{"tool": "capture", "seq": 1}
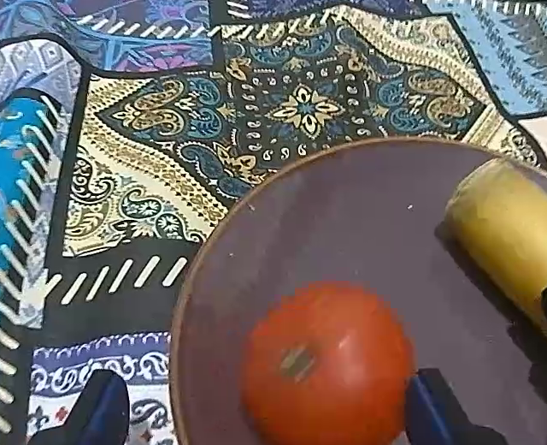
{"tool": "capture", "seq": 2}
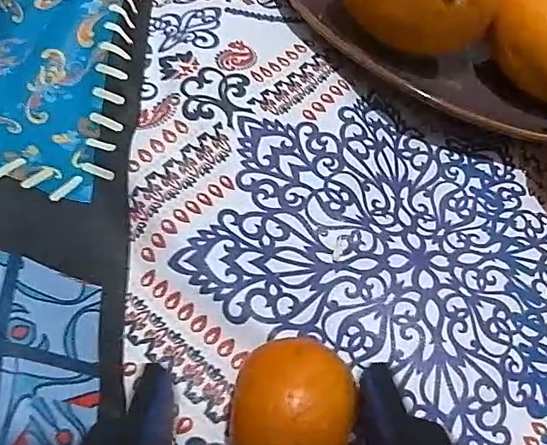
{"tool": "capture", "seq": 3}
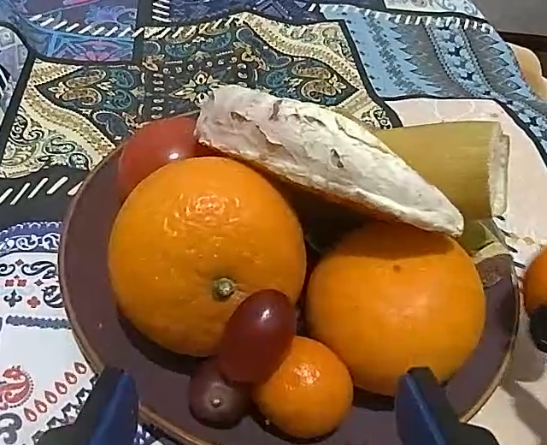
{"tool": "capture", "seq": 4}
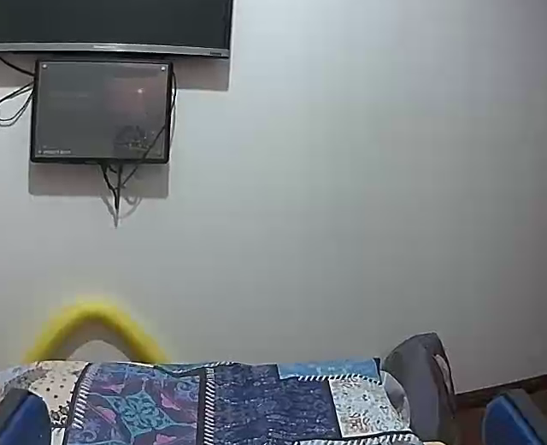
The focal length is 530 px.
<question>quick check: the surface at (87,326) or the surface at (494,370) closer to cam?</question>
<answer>The surface at (87,326)</answer>
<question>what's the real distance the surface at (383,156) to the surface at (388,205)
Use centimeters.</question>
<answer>17.0 cm</answer>
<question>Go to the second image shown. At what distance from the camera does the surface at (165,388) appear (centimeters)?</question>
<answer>11.0 cm</answer>
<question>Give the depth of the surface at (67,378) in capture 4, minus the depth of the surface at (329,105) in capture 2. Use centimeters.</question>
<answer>57.6 cm</answer>
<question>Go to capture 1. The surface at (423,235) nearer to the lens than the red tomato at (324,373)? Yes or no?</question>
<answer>No</answer>
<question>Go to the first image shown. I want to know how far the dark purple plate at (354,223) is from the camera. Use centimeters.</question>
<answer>19.9 cm</answer>
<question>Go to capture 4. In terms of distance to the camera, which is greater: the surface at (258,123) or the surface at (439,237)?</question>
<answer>The surface at (439,237)</answer>
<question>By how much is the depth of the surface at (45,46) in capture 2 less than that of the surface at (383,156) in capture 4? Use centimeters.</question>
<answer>155.2 cm</answer>
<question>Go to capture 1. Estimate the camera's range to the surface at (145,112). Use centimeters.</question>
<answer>25.5 cm</answer>
